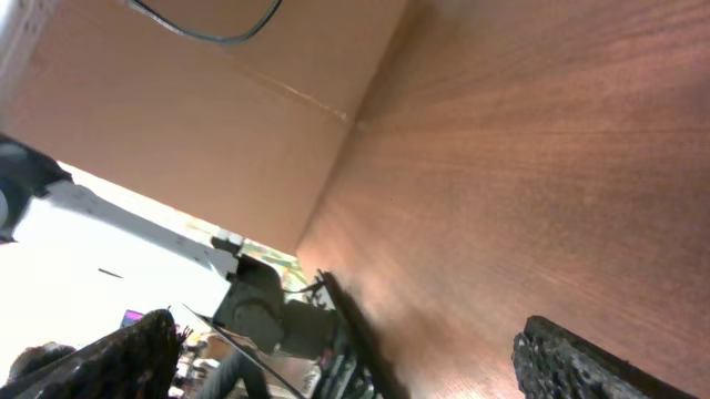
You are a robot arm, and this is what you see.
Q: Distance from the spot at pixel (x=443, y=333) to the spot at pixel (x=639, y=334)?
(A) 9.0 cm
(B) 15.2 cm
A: (B) 15.2 cm
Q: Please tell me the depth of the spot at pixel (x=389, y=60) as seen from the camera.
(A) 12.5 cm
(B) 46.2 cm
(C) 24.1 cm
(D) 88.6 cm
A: (D) 88.6 cm
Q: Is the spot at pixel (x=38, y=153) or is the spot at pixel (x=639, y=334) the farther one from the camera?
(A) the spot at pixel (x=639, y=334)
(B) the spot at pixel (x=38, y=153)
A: (B) the spot at pixel (x=38, y=153)
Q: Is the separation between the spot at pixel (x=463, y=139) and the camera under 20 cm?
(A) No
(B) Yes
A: (A) No
